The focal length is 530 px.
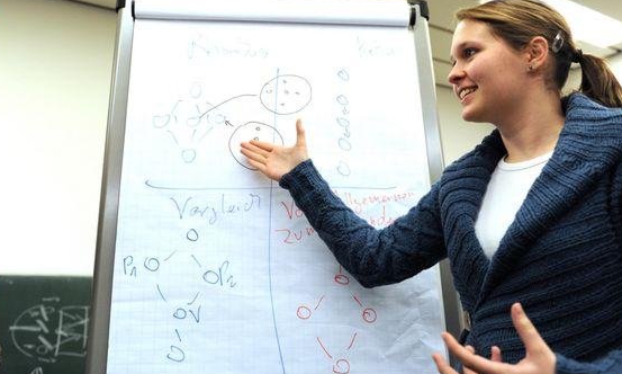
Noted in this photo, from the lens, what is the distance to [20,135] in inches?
97.9

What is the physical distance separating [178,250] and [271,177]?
230 mm

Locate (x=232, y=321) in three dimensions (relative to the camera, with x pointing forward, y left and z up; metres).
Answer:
(0.99, 0.15, -0.25)

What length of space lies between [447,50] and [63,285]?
104 inches

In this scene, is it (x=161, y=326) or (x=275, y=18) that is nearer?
(x=161, y=326)

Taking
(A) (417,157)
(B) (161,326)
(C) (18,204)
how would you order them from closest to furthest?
(B) (161,326)
(A) (417,157)
(C) (18,204)

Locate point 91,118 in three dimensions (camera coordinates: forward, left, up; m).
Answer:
(2.67, 1.13, 0.35)

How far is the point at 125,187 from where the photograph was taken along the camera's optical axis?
1.02 metres

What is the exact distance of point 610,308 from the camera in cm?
75

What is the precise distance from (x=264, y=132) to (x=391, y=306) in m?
0.44

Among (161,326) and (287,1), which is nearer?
(161,326)

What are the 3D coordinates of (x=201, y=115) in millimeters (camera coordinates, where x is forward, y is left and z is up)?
(1089, 228, 150)

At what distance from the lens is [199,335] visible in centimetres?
97

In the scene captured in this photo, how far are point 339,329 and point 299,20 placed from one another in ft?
2.20

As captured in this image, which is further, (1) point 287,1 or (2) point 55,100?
(2) point 55,100

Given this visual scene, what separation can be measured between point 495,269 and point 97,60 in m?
2.53

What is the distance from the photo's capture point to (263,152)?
1079mm

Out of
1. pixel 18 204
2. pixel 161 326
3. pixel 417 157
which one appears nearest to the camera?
pixel 161 326

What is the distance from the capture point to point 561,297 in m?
0.77

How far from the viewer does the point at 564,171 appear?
0.79 m

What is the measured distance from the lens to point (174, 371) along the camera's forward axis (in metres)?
0.95

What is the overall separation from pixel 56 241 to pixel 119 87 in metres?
1.69

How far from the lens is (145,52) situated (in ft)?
3.62
